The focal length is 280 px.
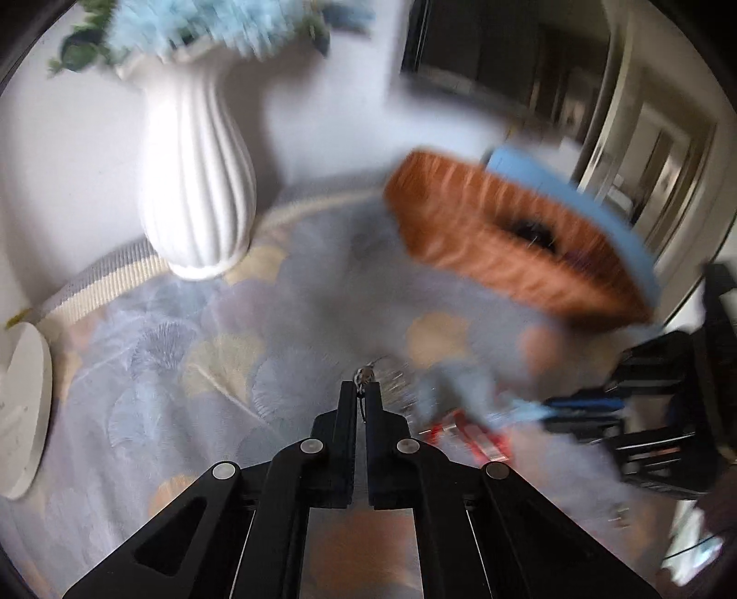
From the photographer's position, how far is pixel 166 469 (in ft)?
0.358

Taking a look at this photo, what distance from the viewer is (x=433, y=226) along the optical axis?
0.189 meters

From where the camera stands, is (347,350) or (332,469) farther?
(347,350)

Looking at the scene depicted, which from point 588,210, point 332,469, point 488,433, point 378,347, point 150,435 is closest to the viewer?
point 332,469

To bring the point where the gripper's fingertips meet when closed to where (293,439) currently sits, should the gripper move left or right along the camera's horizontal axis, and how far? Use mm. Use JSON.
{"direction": "left", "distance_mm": 36}

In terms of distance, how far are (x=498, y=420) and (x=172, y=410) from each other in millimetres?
199

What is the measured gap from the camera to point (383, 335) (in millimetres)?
191

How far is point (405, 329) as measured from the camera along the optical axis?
0.196 m

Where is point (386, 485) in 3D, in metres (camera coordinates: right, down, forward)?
(0.006, 0.045, 0.065)

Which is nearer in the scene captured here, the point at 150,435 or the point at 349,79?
the point at 150,435

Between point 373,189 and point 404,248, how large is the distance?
11.4cm

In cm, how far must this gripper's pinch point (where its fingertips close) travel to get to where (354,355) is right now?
4.8

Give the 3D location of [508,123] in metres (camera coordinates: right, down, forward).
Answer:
(0.335, -0.437, 0.476)

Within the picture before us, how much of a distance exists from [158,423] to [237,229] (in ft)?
0.455

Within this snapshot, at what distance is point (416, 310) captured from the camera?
20.9cm

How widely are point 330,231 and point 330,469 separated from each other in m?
0.218

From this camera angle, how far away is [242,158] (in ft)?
0.511

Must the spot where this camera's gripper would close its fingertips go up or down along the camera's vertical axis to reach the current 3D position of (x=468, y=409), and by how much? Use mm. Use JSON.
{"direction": "down", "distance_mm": 24}

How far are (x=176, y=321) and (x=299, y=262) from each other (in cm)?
10.7

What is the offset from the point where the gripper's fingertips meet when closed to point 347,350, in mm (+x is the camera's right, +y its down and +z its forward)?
(-9, -12, 48)

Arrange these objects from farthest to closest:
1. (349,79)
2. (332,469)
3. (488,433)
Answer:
(349,79) → (488,433) → (332,469)

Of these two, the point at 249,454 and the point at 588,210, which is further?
the point at 588,210

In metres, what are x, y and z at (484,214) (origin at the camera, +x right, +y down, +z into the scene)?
(0.154, -0.126, 0.319)

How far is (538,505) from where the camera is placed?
47 mm

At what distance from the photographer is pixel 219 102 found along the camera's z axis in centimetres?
11.8

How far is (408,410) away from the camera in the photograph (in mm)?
157

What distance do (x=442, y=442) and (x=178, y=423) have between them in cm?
15.1
